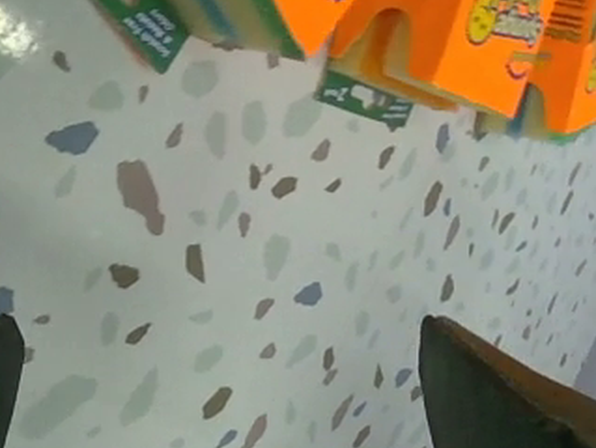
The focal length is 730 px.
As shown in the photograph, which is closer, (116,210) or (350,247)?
(116,210)

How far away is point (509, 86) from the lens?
0.280 m

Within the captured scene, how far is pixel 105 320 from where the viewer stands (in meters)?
0.227

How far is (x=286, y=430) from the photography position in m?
0.341

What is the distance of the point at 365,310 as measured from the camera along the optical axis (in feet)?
1.182

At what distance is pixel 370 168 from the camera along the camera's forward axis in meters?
0.317

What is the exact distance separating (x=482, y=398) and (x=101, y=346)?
0.149m

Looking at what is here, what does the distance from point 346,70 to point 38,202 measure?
123 mm

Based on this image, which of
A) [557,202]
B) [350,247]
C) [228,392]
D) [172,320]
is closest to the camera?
[172,320]

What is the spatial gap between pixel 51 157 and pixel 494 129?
0.888 ft

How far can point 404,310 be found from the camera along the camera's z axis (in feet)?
1.297

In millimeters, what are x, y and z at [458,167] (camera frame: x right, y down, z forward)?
(83, -30, 384)

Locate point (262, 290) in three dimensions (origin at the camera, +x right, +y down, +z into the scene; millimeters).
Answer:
(-14, 26, 287)

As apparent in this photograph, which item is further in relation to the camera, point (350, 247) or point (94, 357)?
point (350, 247)

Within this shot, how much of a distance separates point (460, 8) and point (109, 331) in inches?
6.05

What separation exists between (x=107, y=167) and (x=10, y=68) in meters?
0.043

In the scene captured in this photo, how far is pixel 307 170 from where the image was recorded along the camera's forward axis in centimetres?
28.2

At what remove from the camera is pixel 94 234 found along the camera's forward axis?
0.212 metres

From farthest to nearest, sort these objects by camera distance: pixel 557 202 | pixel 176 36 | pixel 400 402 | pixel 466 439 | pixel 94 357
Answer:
pixel 557 202
pixel 400 402
pixel 94 357
pixel 176 36
pixel 466 439

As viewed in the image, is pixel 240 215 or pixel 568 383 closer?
pixel 240 215

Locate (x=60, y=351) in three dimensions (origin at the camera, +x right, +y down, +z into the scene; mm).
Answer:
(-72, 39, 217)

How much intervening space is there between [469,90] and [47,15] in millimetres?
147

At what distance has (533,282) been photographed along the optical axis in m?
0.547
